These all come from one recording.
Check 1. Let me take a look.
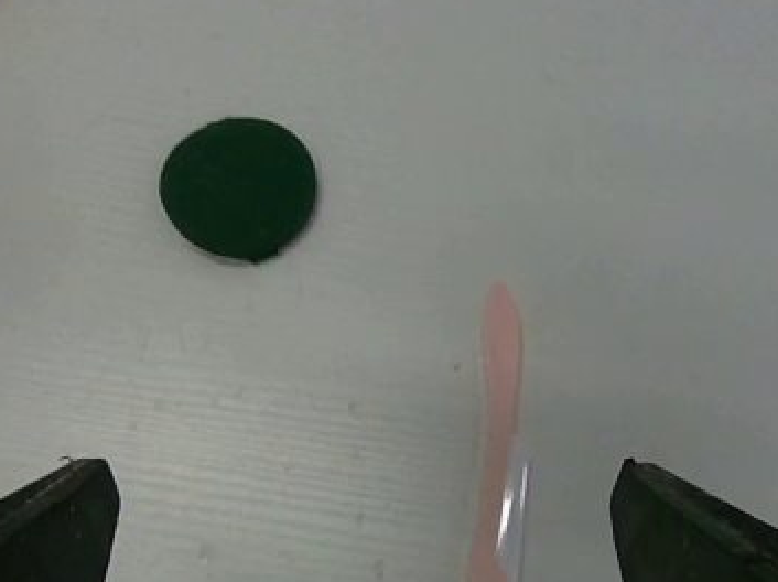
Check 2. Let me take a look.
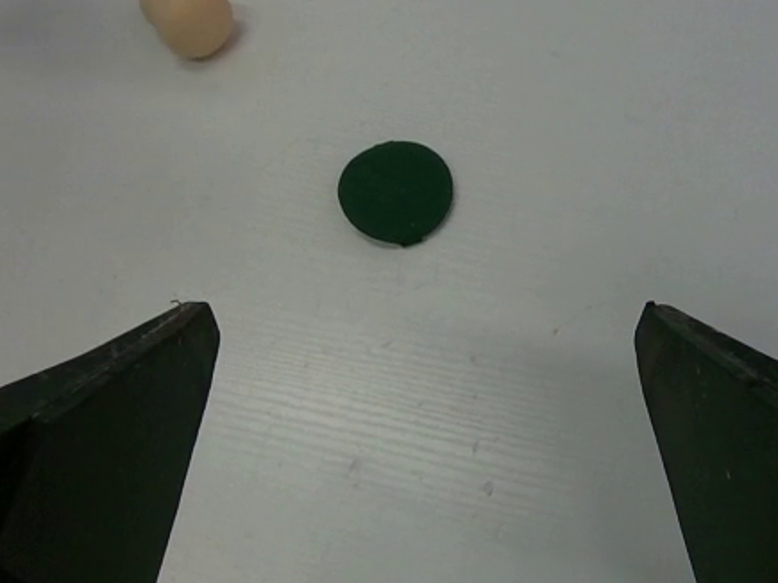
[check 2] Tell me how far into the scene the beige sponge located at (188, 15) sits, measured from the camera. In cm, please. 34.5 centimetres, roughly.
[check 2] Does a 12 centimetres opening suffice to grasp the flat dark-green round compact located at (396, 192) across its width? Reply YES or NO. YES
